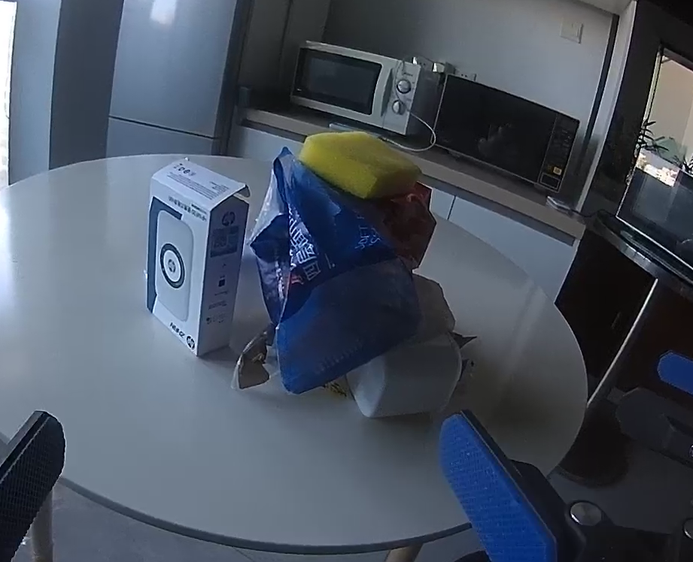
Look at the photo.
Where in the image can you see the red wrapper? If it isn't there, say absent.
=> (413, 225)
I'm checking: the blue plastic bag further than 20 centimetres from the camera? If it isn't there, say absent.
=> yes
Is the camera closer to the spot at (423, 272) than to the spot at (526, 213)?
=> yes
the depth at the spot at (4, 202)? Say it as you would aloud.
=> forty-six centimetres
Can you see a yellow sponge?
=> yes
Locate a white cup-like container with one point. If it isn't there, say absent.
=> (404, 383)
